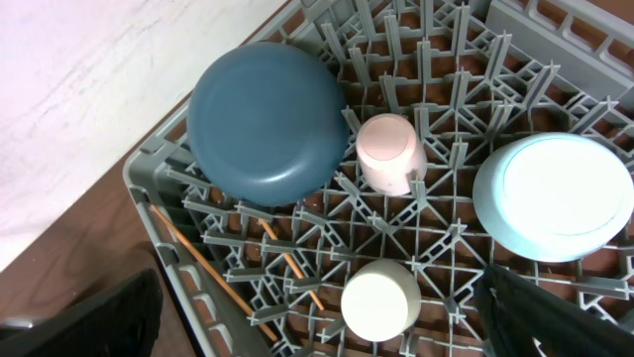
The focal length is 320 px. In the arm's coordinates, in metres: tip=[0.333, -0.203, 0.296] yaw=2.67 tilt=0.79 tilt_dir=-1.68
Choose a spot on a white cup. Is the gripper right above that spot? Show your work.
White cup: at (381, 292)
Where the gripper would land: (392, 282)
Gap right in the picture ≈ -0.009 m
Gap up in the picture ≈ -0.008 m
Picture right, in the arm's axes = (cos(yaw), sin(yaw)) = (cos(2.67), sin(2.67)) = (-0.891, 0.454)
Picture up, in the arm's axes = (-sin(yaw), cos(yaw)) = (-0.454, -0.891)
Move = gap right * picture right + gap up * picture up = -0.009 * (-0.891, 0.454) + (-0.008) * (-0.454, -0.891) = (0.012, 0.003) m
New position = tip + move = (0.333, -0.203) + (0.012, 0.003) = (0.345, -0.200) m
Length of the move = sqrt(0.012^2 + 0.003^2) = 0.012 m
Lined up (within 0.02 m)? 0.012 < 0.02, so yes
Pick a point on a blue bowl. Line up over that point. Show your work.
Blue bowl: at (267, 127)
Where the gripper would land: (392, 282)
Gap right in the picture ≈ -0.123 m
Gap up in the picture ≈ 0.160 m
Picture right, in the arm's axes = (cos(yaw), sin(yaw)) = (cos(2.67), sin(2.67)) = (-0.891, 0.454)
Picture up, in the arm's axes = (-sin(yaw), cos(yaw)) = (-0.454, -0.891)
Move = gap right * picture right + gap up * picture up = -0.123 * (-0.891, 0.454) + 0.160 * (-0.454, -0.891) = (0.037, -0.198) m
New position = tip + move = (0.333, -0.203) + (0.037, -0.198) = (0.370, -0.401) m
Length of the move = sqrt(0.037^2 + (-0.198)^2) = 0.201 m
Lined up already (within 0.02 m)? 0.201 >= 0.02, so no
